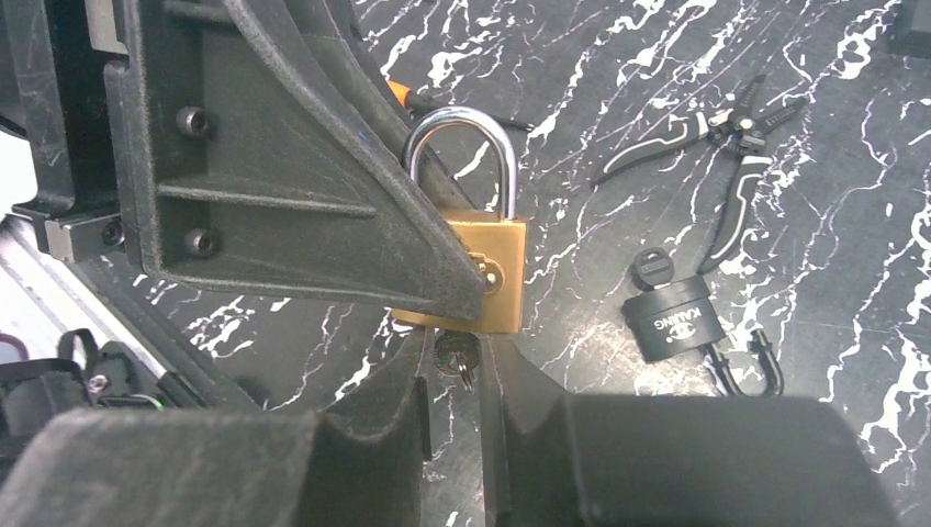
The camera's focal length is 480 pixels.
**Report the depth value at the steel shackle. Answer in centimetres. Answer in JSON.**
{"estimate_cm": 12.0}

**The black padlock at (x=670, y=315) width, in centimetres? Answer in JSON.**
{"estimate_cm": 5.7}

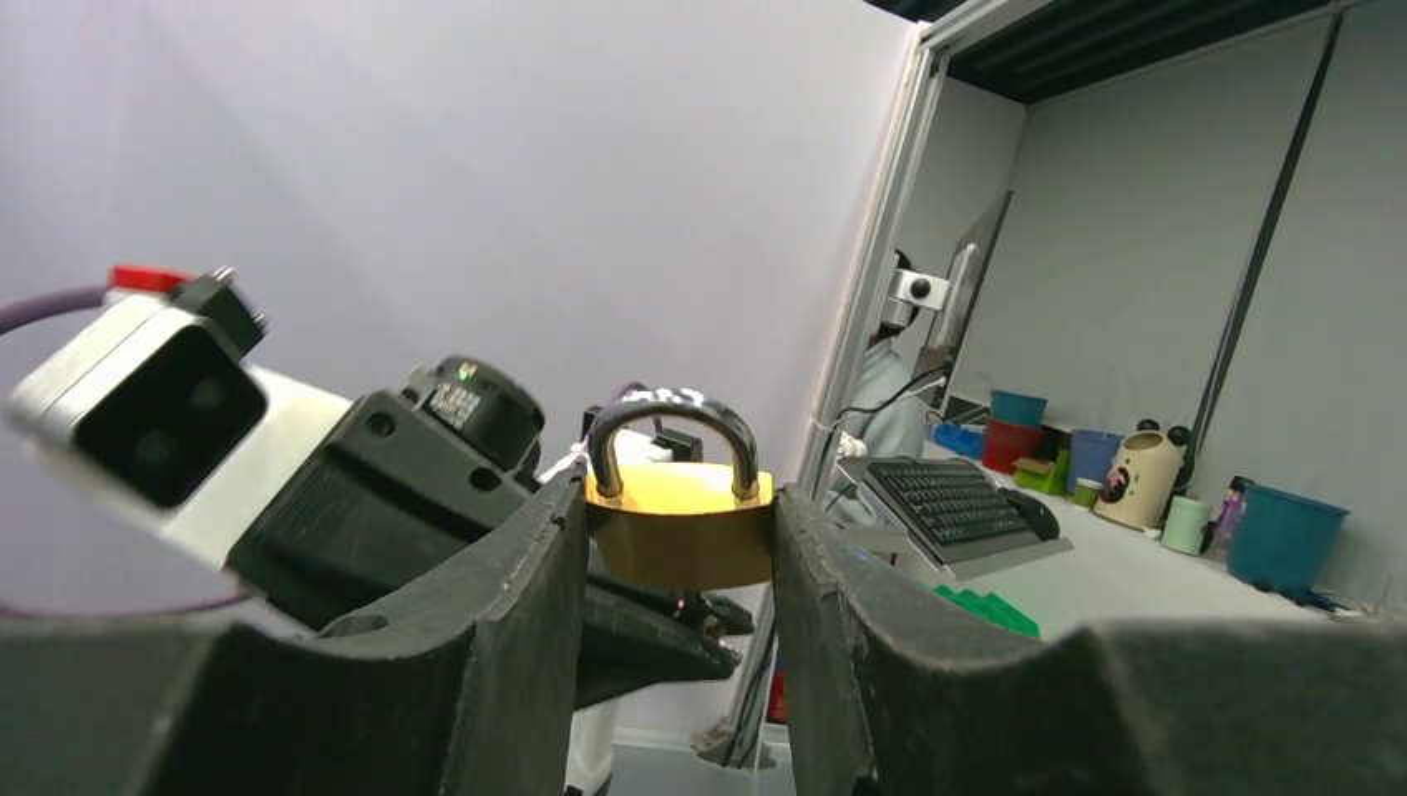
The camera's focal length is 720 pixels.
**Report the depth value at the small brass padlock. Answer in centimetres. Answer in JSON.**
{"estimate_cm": 12.9}

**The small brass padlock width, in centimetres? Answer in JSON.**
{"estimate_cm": 3.5}

